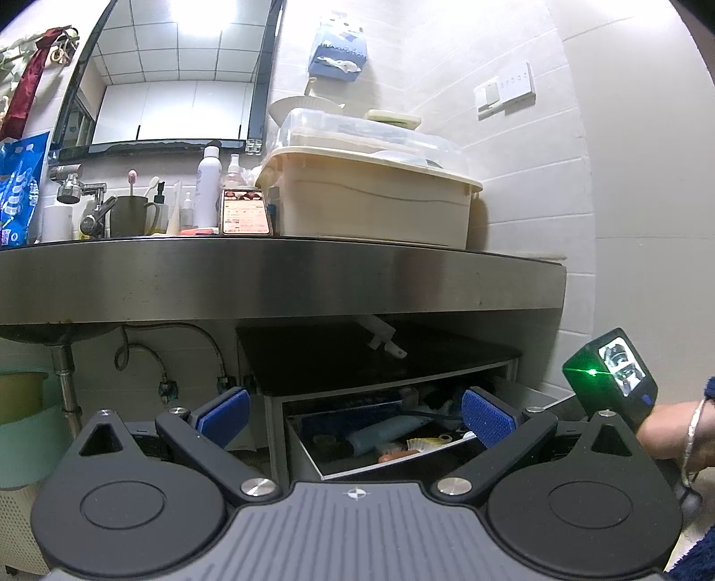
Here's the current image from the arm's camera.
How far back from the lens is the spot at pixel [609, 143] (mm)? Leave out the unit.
377

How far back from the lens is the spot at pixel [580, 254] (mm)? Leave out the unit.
471

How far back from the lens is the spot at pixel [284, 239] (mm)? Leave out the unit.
298

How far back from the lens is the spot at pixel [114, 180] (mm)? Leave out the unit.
617

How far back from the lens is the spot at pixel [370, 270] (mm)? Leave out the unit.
339

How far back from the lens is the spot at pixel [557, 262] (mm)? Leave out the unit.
515

